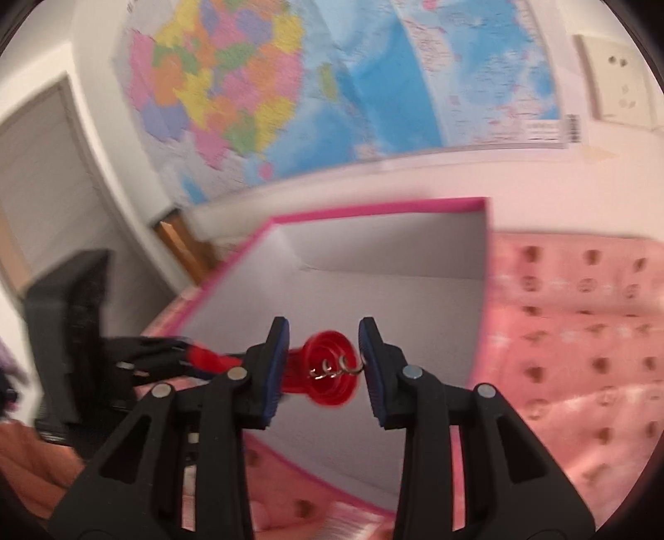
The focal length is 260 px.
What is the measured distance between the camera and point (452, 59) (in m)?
0.15

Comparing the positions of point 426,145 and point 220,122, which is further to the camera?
point 220,122

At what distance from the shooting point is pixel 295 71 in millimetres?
244

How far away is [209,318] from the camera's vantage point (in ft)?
0.96

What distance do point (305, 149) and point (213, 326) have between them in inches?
10.24

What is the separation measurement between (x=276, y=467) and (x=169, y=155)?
682 mm

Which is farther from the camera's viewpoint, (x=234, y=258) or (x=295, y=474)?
(x=234, y=258)

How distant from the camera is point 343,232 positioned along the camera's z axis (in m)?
0.31

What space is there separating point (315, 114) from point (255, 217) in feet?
0.87

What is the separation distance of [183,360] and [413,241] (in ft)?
0.81

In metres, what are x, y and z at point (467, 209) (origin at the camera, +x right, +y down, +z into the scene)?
(0.133, -0.047, 0.202)

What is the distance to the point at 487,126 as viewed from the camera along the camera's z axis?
0.587 ft

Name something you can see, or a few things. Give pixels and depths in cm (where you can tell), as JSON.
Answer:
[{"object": "grey door", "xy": [37, 187]}, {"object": "box", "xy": [374, 210], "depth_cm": 26.8}, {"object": "corkscrew", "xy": [332, 374]}]

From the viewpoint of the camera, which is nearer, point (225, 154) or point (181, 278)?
point (225, 154)

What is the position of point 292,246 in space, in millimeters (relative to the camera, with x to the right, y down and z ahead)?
(-45, -22, 389)

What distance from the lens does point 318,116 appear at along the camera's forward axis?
10.82 inches

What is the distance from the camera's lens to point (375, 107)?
0.759 ft

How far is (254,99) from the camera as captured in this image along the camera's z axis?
302 mm
